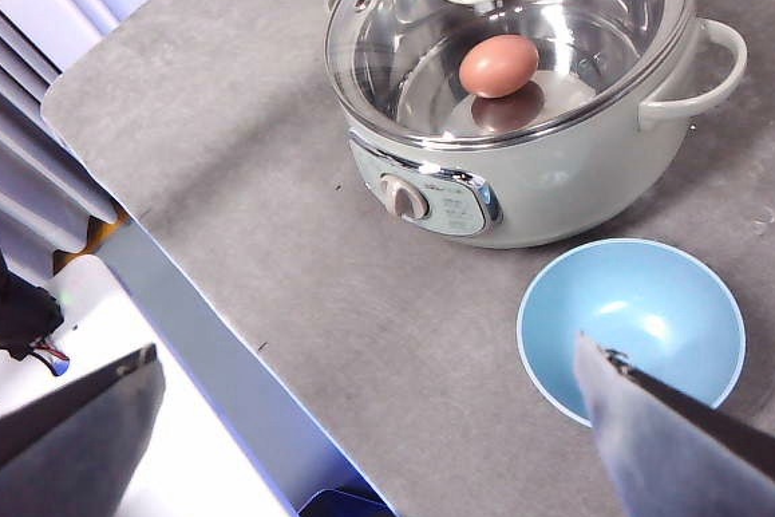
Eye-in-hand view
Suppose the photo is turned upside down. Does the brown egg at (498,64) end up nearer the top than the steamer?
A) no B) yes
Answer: A
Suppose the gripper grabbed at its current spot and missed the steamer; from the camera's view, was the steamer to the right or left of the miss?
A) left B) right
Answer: B
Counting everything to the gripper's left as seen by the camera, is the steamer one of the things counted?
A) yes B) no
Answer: B
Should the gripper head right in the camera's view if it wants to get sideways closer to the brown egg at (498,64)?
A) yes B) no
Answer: A
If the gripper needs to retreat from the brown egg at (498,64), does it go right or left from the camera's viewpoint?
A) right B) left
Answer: B
